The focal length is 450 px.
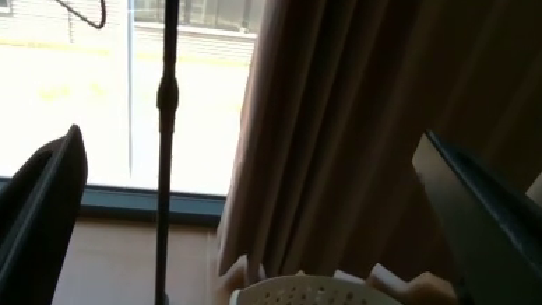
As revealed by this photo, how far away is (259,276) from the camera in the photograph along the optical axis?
130.8 cm

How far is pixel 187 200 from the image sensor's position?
4.649ft

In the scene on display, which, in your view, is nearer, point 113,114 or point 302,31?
point 302,31

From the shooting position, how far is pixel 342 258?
57.04 inches

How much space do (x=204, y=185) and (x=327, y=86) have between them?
705mm

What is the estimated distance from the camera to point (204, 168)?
1.56 meters

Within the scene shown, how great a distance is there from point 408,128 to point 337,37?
345 mm

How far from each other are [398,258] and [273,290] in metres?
0.53

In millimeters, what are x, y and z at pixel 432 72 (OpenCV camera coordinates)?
(353, -176, 1050)

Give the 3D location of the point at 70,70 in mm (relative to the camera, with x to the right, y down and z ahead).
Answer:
(-584, -239, 1268)

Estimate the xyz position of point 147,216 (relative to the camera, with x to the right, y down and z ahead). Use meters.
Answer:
(-0.377, 0.195, 1.344)

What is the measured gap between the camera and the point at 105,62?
4.155ft

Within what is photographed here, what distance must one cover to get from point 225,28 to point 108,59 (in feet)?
1.14

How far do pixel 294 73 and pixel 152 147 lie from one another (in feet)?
2.20

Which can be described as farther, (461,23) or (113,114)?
(113,114)

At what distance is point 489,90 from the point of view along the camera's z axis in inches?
44.57

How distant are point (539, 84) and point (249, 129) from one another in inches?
26.95

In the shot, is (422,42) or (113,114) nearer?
(422,42)

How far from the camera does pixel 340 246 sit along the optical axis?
1.35 metres

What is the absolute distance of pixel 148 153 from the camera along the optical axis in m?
1.49

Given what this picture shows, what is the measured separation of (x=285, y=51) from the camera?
3.161 feet
